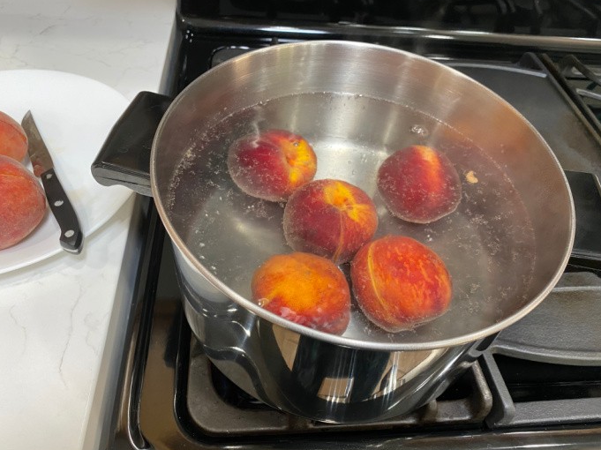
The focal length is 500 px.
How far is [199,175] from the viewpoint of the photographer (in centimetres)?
52

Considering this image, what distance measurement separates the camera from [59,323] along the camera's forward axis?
17.3 inches

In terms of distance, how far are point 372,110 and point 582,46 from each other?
43cm

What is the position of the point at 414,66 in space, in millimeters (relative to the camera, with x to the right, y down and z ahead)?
(125, -174, 553)

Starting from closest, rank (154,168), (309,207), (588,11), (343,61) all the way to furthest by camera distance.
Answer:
(154,168)
(309,207)
(343,61)
(588,11)

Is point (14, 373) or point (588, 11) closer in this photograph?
point (14, 373)

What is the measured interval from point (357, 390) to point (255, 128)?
32cm

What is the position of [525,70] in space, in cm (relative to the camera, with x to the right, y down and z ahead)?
(33, -22, 73)

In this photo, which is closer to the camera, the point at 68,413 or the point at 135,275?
the point at 68,413

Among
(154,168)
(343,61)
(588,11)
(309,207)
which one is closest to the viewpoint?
(154,168)

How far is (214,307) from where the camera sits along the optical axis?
1.18ft

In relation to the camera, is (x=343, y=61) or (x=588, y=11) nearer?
(x=343, y=61)

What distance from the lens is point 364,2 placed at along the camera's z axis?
743 mm

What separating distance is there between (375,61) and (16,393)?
1.55 feet

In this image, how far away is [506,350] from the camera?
46cm

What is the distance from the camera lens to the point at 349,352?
12.6 inches

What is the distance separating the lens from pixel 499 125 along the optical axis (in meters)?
0.54

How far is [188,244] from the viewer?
458mm

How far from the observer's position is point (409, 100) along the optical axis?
594mm

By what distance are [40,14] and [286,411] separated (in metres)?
0.69

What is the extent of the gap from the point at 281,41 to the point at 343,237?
43 centimetres

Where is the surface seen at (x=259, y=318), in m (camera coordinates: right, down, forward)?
(-0.03, 0.06, 0.32)

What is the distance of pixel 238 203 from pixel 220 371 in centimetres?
16
